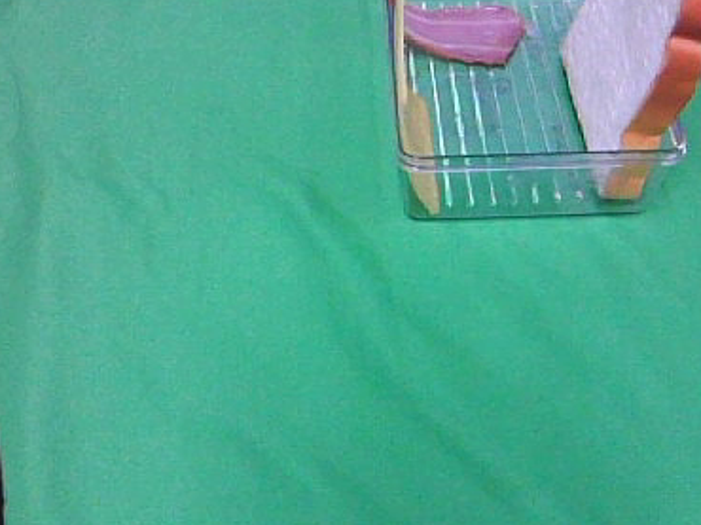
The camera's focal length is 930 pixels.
If the gripper were to line up with the white bread seen at (x=645, y=25), would it shift left or right?

Right for the white bread seen at (x=645, y=25).

How far is the white bread seen at (x=645, y=25) in front of your fingers, counting only the gripper's forward direction?

31.8 cm along the approach axis.

